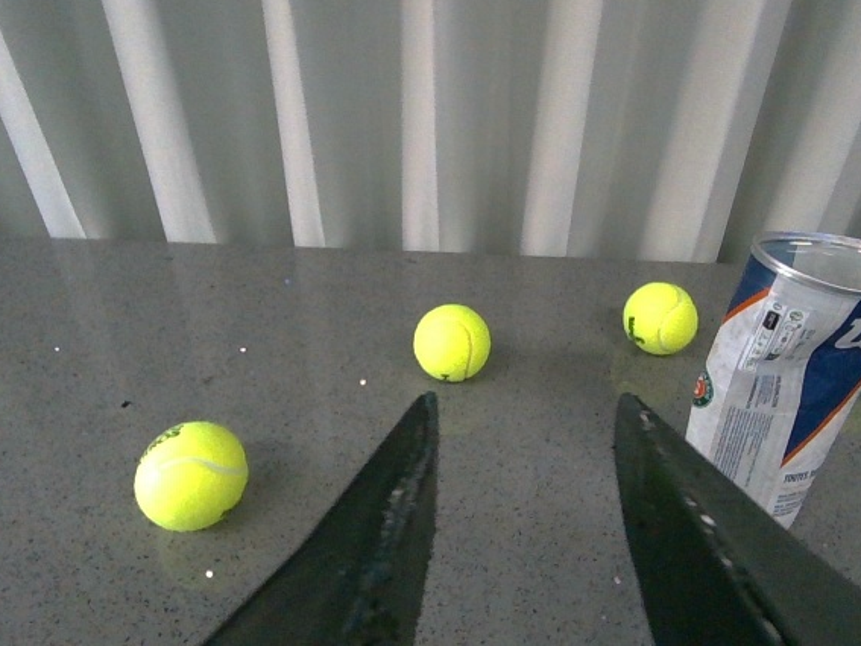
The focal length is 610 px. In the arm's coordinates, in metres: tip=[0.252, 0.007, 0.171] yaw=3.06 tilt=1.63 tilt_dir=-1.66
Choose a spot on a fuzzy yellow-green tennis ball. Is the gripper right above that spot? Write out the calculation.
Fuzzy yellow-green tennis ball: pixel (193, 471)
Where the gripper would land: below the image
Error right in the image ≈ -0.167 m
Error up in the image ≈ 0.198 m
Image right, in the arm's axes = (cos(yaw), sin(yaw)) = (cos(3.06), sin(3.06)) = (-0.997, 0.082)
Image up, in the arm's axes = (-sin(yaw), cos(yaw)) = (-0.082, -0.997)
Move = error right × image right + error up × image up = -0.167 × (-0.997, 0.082) + 0.198 × (-0.082, -0.997) = (0.150, -0.211) m
New position = tip + move = (0.252, 0.007) + (0.150, -0.211) = (0.402, -0.204) m
Distance to move = √(0.150² + (-0.211)²) = 0.259 m
Lined up (within 0.02 m)? 0.259 ≥ 0.02, so no
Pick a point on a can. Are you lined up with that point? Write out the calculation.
Can: pixel (796, 348)
Where the gripper would land: below the image
Error right in the image ≈ 0.169 m
Error up in the image ≈ 0.184 m
Image right, in the arm's axes = (cos(yaw), sin(yaw)) = (cos(3.06), sin(3.06)) = (-0.997, 0.082)
Image up, in the arm's axes = (-sin(yaw), cos(yaw)) = (-0.082, -0.997)
Move = error right × image right + error up × image up = 0.169 × (-0.997, 0.082) + 0.184 × (-0.082, -0.997) = (-0.184, -0.170) m
New position = tip + move = (0.252, 0.007) + (-0.184, -0.170) = (0.068, -0.163) m
Distance to move = √((-0.184)² + (-0.170)²) = 0.251 m
Lined up (within 0.02 m)? 0.251 ≥ 0.02, so no
